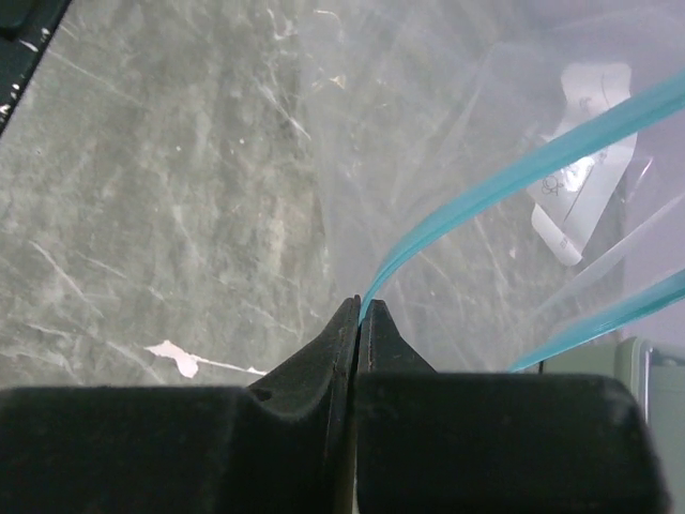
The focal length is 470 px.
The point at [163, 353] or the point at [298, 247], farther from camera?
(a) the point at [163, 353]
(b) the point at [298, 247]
b

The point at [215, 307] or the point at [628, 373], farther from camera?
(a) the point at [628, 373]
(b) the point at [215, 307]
a

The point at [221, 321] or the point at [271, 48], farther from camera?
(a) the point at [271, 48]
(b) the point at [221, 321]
a

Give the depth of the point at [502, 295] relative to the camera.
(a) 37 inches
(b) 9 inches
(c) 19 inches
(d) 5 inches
c

